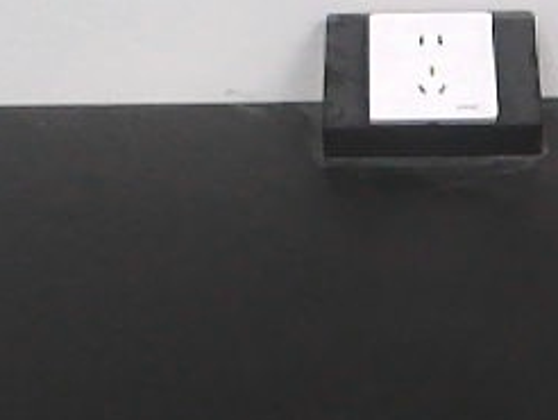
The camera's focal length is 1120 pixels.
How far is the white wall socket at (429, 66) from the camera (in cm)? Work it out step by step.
Physical span ≈ 8.2 cm
Opposite edges: (370, 66), (493, 66)
Span in pixels = 493 − 370 = 123 px
Depth = focal length × physical span ÷ span in pixels = 1120 × 8.2 ÷ 123 = 74.7 cm
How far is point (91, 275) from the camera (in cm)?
63.9
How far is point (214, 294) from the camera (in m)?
0.623
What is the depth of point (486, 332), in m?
0.591
